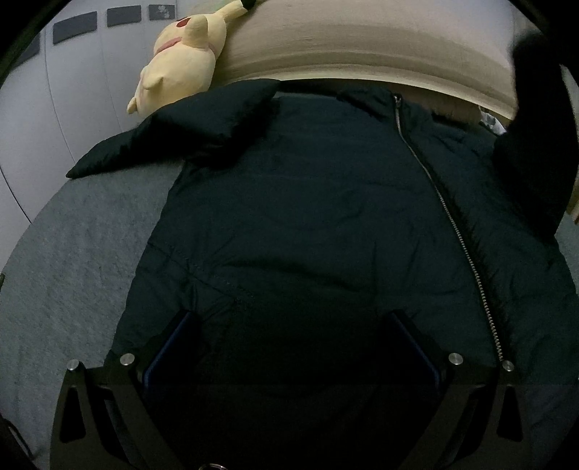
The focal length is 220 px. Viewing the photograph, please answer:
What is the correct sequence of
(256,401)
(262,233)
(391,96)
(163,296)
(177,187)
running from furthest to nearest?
(391,96), (177,187), (262,233), (163,296), (256,401)

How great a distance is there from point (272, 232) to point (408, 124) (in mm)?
286

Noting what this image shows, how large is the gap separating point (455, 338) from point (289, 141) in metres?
0.21

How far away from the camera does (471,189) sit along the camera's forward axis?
173 millimetres

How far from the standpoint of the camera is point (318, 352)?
9.0cm

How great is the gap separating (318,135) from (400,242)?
0.488 ft

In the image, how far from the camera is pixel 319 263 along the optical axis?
0.11 metres

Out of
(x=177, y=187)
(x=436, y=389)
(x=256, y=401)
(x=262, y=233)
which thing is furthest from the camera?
(x=177, y=187)

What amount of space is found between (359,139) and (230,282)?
202mm

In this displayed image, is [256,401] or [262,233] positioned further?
[262,233]

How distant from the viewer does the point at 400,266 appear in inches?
4.45

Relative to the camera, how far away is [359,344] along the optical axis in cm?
9.2

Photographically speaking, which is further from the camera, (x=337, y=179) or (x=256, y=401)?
(x=337, y=179)

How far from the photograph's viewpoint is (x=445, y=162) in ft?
0.67

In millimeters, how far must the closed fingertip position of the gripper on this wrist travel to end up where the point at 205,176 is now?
121

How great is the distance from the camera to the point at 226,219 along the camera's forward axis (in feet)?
0.43

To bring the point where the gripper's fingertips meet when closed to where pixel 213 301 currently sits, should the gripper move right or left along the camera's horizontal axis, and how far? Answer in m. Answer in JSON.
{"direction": "left", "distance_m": 0.036}

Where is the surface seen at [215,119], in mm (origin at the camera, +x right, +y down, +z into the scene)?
(-59, -101, 146)

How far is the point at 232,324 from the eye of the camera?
0.10 metres

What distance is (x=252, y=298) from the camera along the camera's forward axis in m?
0.10

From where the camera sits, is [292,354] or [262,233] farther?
[262,233]

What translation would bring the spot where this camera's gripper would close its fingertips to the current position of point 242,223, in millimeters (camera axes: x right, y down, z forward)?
(-28, -50, 0)

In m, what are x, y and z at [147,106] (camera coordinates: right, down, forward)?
(-0.260, -0.258, 0.277)

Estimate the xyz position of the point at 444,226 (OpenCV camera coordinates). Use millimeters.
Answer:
(120, -17, 141)

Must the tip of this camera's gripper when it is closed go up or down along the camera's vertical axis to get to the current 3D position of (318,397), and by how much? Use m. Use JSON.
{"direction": "down", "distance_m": 0.029}

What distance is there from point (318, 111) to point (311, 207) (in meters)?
0.20

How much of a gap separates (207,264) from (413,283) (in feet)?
0.36
